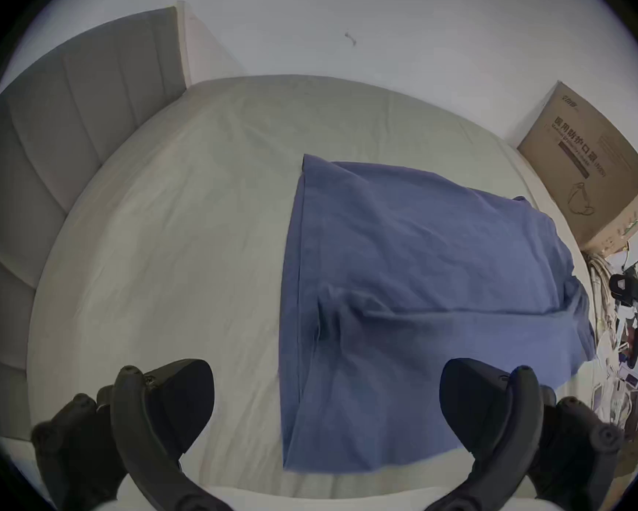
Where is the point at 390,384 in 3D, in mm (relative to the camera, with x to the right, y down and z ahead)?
(61, 110, 151)

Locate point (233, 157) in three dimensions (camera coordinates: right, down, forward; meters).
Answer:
(-0.127, -0.145, 0.274)

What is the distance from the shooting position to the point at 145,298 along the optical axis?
6.49 inches

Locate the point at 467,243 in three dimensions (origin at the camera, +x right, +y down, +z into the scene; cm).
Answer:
(20.3, -1.8, 24.0)

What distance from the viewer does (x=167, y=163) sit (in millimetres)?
265

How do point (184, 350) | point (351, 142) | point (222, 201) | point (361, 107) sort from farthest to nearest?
1. point (361, 107)
2. point (351, 142)
3. point (222, 201)
4. point (184, 350)

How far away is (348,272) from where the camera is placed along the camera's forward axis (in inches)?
7.78

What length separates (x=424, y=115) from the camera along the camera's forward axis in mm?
476

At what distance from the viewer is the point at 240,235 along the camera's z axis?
0.21 metres

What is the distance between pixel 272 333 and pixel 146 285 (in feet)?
0.48

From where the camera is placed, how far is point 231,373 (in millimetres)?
147

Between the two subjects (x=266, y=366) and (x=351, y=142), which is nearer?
(x=266, y=366)

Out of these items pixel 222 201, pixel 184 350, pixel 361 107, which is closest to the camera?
pixel 184 350

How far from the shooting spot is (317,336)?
168 millimetres

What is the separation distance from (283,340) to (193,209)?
0.19m

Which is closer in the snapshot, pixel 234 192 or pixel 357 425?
pixel 357 425

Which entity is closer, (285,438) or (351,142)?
(285,438)

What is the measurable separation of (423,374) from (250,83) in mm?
776

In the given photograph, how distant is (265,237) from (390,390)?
18.9 centimetres

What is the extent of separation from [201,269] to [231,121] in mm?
317

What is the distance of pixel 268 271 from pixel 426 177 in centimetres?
28.5

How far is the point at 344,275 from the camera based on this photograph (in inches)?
7.71

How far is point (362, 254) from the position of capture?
0.693 ft
